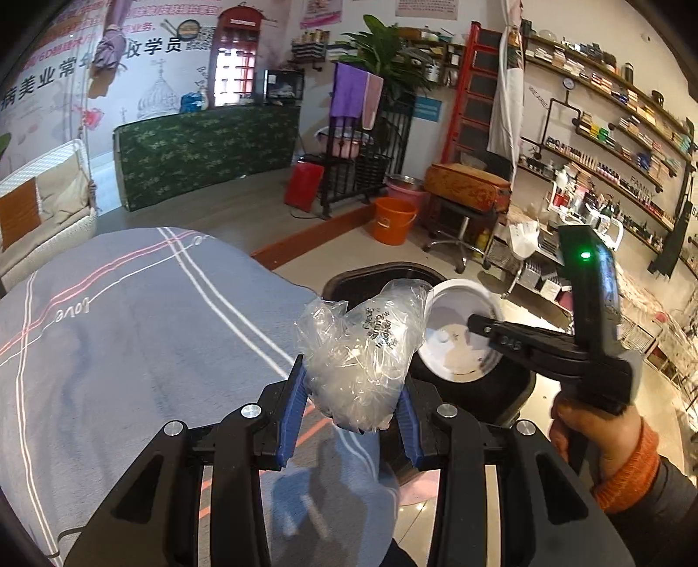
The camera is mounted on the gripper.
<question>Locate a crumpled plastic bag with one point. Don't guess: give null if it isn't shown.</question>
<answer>(361, 348)</answer>
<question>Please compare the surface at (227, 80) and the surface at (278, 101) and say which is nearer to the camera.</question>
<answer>Of the surface at (227, 80) and the surface at (278, 101), the lower depth value goes to the surface at (227, 80).</answer>
